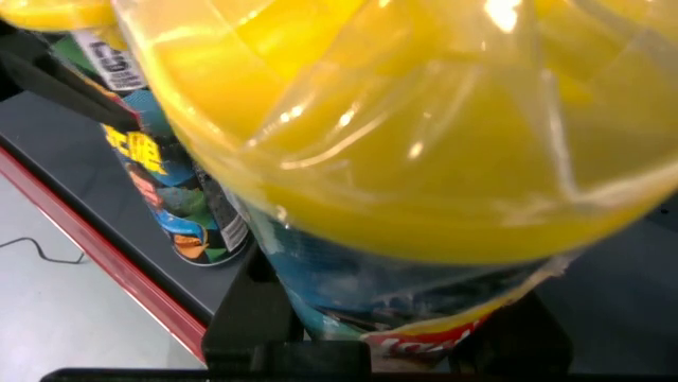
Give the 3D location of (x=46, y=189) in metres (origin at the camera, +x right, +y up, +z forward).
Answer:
(-0.285, 0.002, 0.338)

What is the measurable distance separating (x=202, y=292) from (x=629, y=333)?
31.1 centimetres

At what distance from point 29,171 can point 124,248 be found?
16.0cm

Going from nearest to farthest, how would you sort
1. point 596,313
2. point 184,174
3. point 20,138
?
1. point 184,174
2. point 596,313
3. point 20,138

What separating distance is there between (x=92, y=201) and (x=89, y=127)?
0.11 meters

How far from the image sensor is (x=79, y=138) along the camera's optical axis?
368 mm

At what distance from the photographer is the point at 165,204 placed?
204 millimetres

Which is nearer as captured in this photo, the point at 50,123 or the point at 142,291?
the point at 142,291

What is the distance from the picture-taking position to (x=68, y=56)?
13.0 centimetres

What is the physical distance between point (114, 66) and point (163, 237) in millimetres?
192

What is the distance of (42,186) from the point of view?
13.39 inches

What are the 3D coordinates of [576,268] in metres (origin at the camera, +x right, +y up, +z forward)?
(0.191, -0.062, 0.275)

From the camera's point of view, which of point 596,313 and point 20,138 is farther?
point 20,138

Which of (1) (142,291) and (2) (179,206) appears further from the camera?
(1) (142,291)

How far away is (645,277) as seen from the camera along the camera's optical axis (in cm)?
27.2

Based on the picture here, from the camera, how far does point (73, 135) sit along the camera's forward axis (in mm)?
371

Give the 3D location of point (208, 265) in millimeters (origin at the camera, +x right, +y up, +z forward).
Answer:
(-99, -57, 266)

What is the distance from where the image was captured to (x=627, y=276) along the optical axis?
0.27m

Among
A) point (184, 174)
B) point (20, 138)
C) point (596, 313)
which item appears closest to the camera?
point (184, 174)

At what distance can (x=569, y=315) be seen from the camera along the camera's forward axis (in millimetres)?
252

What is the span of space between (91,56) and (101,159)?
0.875 feet

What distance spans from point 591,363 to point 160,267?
32.0 centimetres

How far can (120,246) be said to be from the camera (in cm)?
30.0
